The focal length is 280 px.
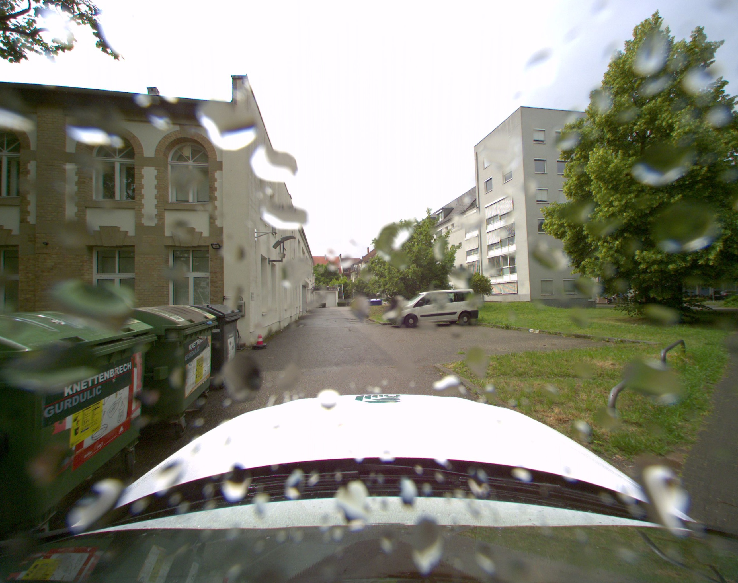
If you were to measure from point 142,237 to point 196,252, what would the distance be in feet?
4.76

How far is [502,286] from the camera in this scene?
101ft

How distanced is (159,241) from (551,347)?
36.9 ft

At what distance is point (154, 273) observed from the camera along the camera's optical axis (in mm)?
8549

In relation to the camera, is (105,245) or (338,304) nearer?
(105,245)

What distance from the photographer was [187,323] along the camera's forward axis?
301cm

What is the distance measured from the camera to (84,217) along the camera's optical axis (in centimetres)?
832

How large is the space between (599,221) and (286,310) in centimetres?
1657

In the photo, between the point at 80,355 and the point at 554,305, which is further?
the point at 554,305

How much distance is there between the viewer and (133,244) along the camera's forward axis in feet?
27.8

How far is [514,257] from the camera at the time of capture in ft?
103

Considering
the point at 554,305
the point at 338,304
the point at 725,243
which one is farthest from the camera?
the point at 338,304

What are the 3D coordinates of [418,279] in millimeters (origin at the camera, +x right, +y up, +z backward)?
(3522, 853, -22125)

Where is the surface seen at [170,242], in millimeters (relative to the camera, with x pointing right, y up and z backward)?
(-6382, 1468, -8671)

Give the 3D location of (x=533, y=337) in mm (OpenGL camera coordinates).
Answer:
(5061, -1489, -8740)

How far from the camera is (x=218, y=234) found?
8910mm

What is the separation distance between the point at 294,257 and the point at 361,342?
14644 mm

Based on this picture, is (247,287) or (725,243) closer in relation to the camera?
(247,287)

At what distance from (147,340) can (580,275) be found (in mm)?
17930

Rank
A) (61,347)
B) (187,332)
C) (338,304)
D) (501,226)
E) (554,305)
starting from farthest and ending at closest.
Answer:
(338,304)
(501,226)
(554,305)
(187,332)
(61,347)

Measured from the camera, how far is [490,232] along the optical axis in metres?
33.1

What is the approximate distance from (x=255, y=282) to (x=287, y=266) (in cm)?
838

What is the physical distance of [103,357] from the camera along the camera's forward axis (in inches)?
80.3
